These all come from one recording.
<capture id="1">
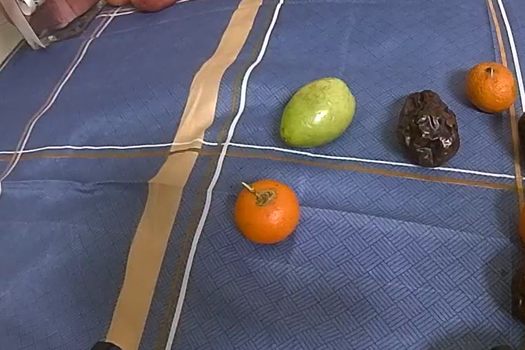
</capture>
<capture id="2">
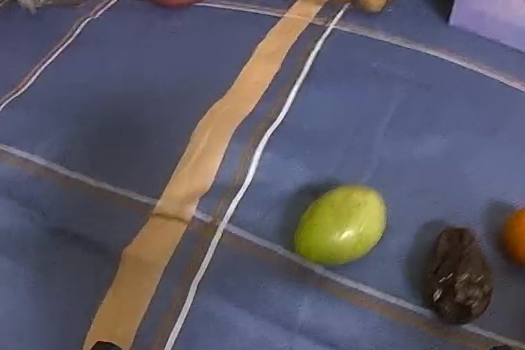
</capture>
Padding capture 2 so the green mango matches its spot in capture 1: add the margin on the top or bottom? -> bottom
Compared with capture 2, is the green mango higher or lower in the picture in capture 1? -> higher
